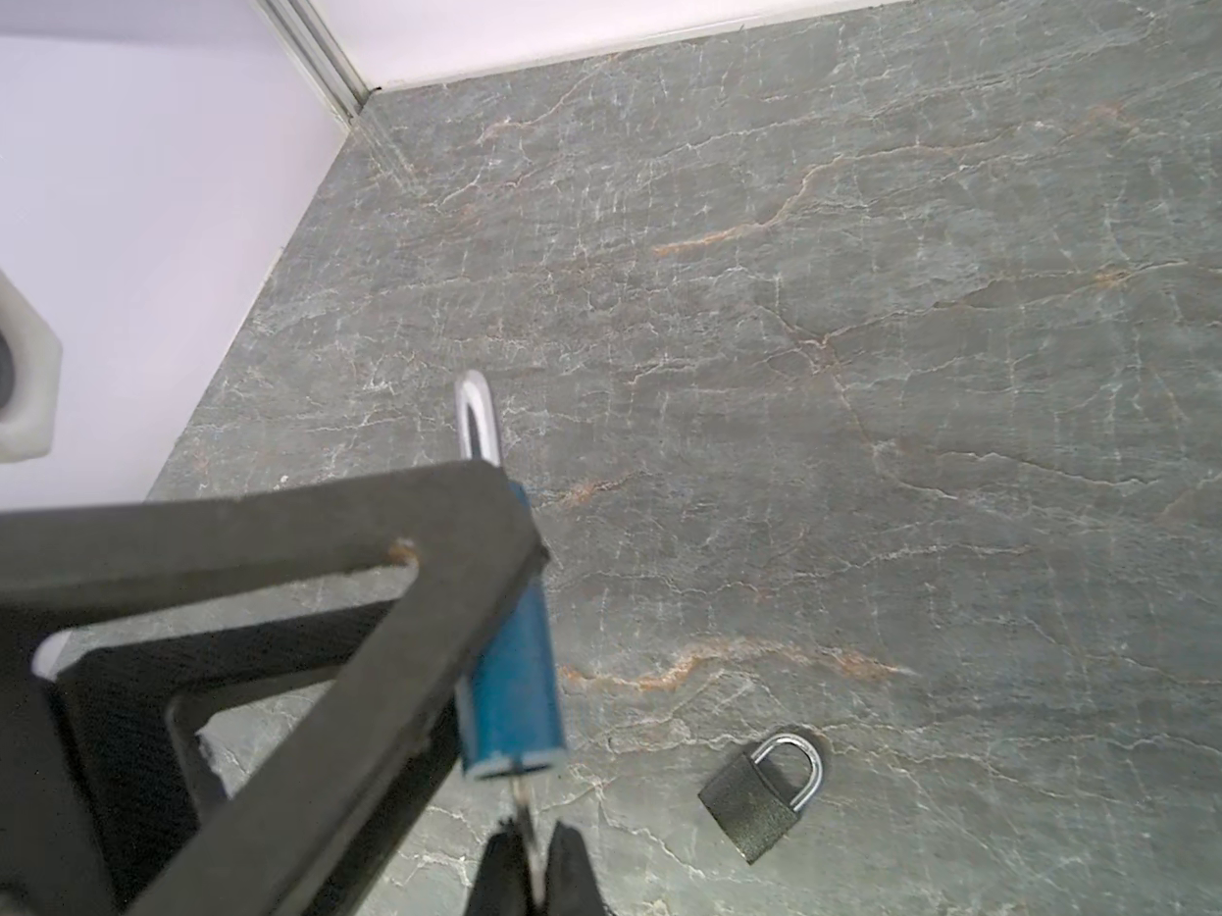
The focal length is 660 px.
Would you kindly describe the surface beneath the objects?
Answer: A veined, stone-like surface
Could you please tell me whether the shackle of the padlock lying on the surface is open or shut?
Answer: It looks shut
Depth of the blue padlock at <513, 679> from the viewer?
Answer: about 0.084m
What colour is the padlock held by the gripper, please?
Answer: The padlock held by the gripper is blue with a silver shackle.
